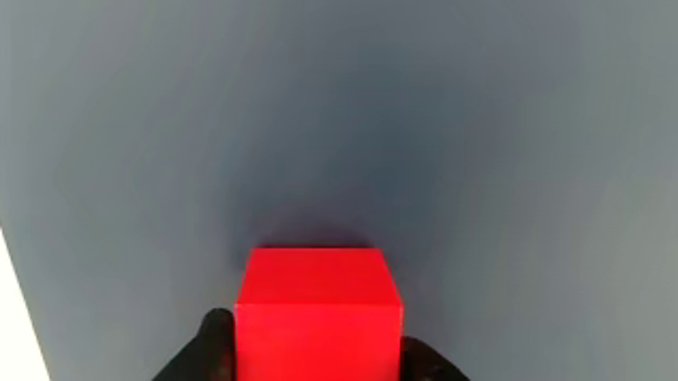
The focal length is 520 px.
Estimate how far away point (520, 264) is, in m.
0.154
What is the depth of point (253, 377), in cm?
11.7
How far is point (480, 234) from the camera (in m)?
0.153
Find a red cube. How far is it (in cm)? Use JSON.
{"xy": [317, 311], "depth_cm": 11.3}
